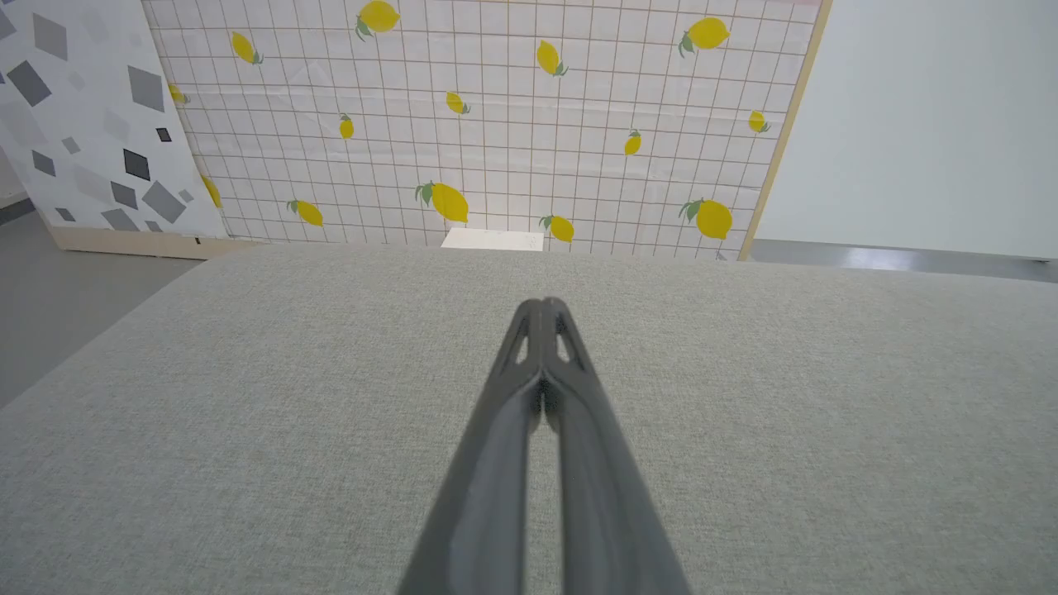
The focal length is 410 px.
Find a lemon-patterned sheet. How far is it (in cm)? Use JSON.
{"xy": [402, 118], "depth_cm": 83.8}
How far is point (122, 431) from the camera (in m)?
0.225
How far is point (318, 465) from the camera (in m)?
0.208
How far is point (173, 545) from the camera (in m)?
0.173
